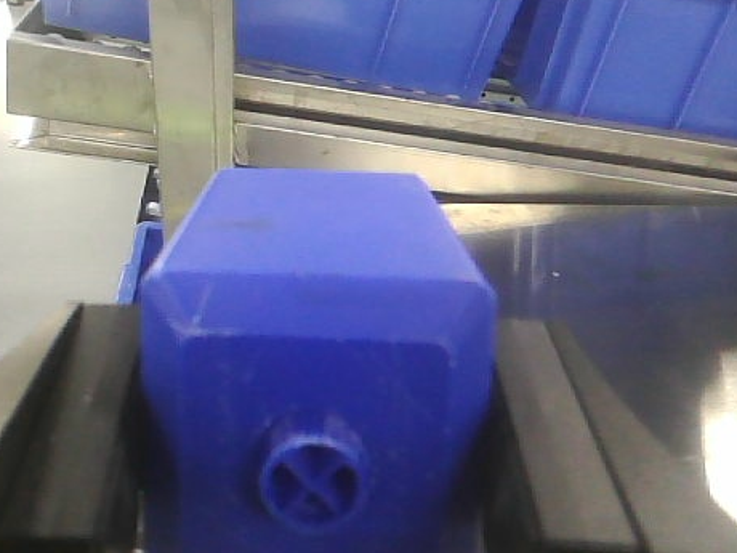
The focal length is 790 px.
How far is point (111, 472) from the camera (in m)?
0.08
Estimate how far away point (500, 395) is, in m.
0.10
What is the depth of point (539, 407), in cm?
9.1
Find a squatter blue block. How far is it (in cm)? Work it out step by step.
Position in the image: (319, 308)
Endpoints: (144, 372), (490, 382)
Apparent span = sqrt((490 - 144)^2 + (382 - 372)^2) = 346 px
Real span: about 4.1 cm
Depth = focal length * real span / apparent span = 790 * 4.1 / 346 = 9.4 cm
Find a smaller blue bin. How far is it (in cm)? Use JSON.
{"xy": [643, 44], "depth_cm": 72.9}
